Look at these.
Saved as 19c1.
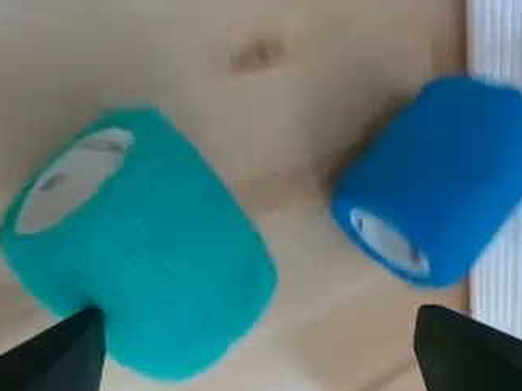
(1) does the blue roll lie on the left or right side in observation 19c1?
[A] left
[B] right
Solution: B
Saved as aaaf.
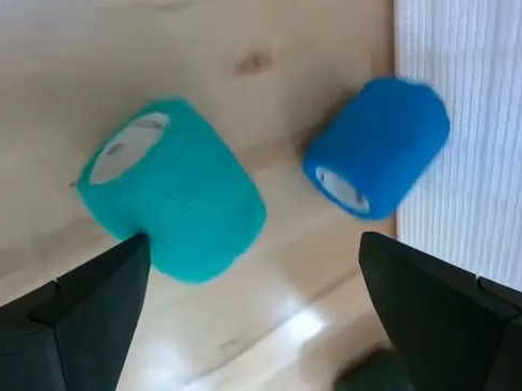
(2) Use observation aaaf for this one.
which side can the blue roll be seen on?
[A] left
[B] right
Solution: B
